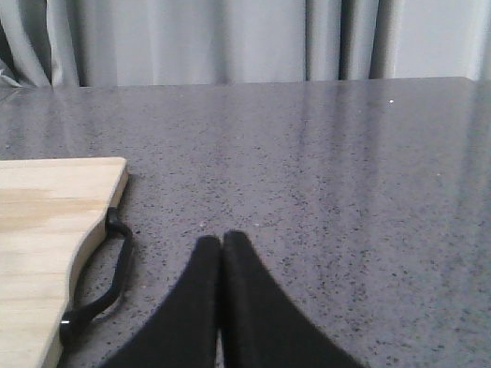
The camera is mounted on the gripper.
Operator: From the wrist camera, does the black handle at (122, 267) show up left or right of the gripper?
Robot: Left.
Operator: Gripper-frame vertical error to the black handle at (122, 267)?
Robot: 85 mm down.
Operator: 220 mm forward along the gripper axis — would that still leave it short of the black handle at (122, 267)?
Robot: No.
